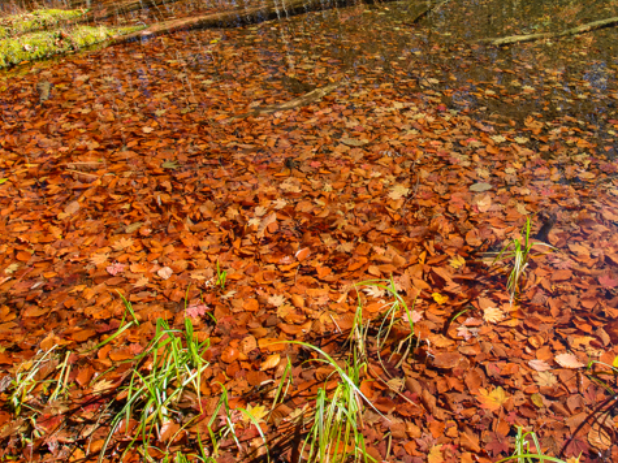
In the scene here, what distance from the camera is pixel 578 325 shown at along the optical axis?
2.88 metres

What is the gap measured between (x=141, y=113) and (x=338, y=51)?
7.60ft

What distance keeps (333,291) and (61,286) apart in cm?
141

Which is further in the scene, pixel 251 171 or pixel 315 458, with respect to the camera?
pixel 251 171

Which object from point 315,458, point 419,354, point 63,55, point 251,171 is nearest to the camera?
point 315,458

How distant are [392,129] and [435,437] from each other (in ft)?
9.54

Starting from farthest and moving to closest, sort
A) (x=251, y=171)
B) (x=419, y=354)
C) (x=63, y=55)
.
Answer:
(x=63, y=55) > (x=251, y=171) > (x=419, y=354)

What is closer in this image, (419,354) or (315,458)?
(315,458)

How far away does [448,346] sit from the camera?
2.90 metres

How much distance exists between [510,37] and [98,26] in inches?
196

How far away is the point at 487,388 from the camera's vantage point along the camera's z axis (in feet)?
8.74

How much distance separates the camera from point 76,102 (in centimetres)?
565

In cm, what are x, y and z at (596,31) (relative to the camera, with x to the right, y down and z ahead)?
(368, -256, 652)

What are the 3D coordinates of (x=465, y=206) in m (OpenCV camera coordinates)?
(1.08, -0.17, 3.83)

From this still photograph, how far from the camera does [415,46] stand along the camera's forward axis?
645cm

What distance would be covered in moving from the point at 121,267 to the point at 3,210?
1085 mm

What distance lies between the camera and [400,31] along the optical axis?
6.87 metres

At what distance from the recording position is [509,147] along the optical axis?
4435 millimetres

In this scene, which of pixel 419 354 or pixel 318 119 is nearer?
pixel 419 354

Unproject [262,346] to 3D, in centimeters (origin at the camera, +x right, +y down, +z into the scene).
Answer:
(-19, 54, 301)

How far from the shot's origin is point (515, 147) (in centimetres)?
443

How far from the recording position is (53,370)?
2963 millimetres

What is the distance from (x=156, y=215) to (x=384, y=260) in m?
1.51
